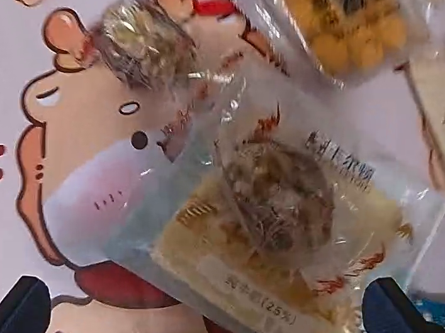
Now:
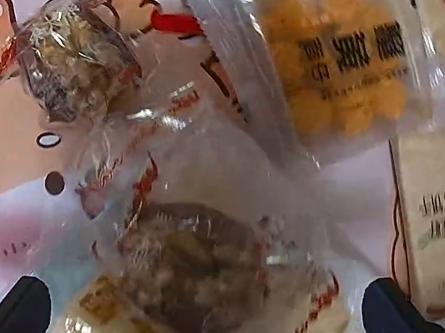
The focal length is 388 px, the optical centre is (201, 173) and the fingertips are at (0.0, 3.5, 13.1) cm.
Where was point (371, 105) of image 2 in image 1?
[378, 38]
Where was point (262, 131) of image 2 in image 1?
[297, 73]
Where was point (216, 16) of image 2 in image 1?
out of view
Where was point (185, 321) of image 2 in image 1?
[266, 224]
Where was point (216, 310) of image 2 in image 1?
[291, 217]
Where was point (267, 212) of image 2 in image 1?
[314, 134]
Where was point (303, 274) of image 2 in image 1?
[357, 184]
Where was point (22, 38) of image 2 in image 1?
[95, 32]
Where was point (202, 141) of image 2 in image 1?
[251, 89]
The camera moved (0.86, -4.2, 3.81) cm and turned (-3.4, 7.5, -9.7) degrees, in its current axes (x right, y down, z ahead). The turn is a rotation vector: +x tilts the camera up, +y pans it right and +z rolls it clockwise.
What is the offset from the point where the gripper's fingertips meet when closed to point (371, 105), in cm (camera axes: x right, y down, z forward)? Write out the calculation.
Match in image 1: (378, 38)
Lens distortion: too large to triangulate
Depth by eye ≈ 16.8 cm
Right of the camera ≈ 8.0 cm
Down from the camera ≈ -3.2 cm
From the fingertips = (right, down, depth) − fingertips = (8.0, -3.2, 16.8) − (0.0, 3.5, 13.1) = (8.0, -6.7, 3.7) cm
Would the fingertips close on that exact spot? no
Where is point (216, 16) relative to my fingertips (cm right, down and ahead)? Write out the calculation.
Match in image 1: out of view, so can't triangulate
Depth by eye ≈ 15.2 cm
Right of the camera ≈ 0.6 cm
Down from the camera ≈ -6.5 cm
From the fingertips = (right, down, depth) − fingertips = (0.6, -6.5, 15.2) − (0.0, 3.5, 13.1) = (0.6, -10.0, 2.1) cm
Would the fingertips close on that exact spot? no
